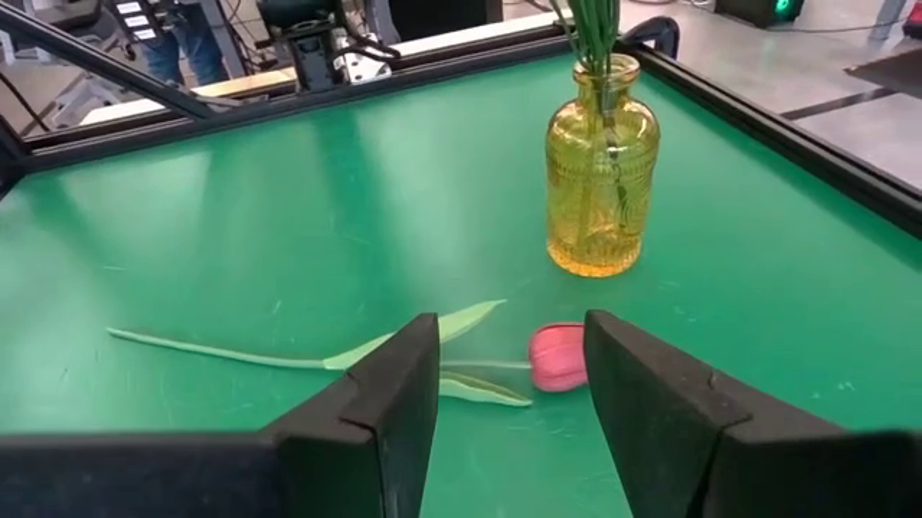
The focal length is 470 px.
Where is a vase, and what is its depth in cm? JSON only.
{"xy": [602, 128], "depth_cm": 23.9}
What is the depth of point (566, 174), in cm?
25.8
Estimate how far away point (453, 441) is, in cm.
23.5
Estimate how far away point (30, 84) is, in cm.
305.2
